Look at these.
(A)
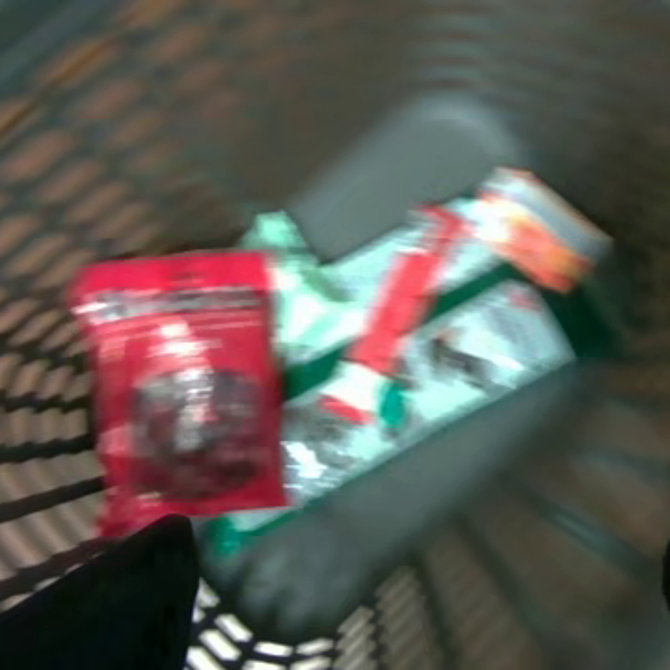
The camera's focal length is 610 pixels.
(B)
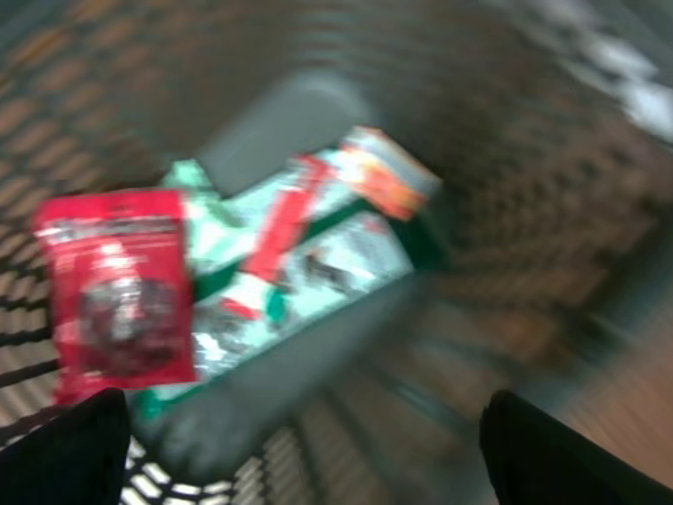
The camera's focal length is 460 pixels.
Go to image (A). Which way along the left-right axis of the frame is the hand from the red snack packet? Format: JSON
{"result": "right"}

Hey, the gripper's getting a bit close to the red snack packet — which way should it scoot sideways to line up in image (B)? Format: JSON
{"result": "left"}

